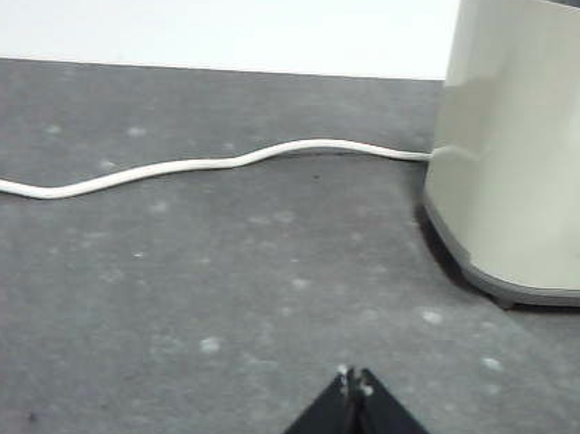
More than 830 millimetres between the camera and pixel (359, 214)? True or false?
false
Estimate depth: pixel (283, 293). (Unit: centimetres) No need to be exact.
around 36 centimetres
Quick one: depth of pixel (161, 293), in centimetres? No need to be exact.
around 36 centimetres
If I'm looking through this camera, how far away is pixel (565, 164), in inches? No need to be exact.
around 12 inches
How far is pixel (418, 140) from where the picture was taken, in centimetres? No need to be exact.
around 60 centimetres
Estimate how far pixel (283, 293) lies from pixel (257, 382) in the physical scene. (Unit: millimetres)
around 75 millimetres
